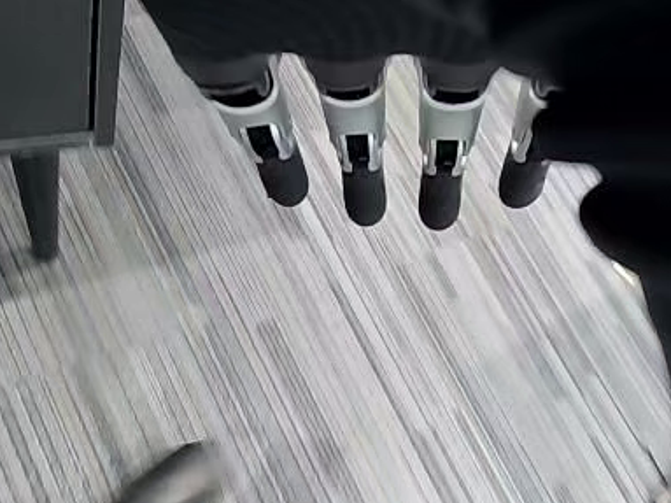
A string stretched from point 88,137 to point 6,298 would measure 11 inches.
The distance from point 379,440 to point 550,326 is 15 inches.
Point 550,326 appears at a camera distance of 34 inches.
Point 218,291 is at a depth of 27 inches.
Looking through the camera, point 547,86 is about 3 inches away.
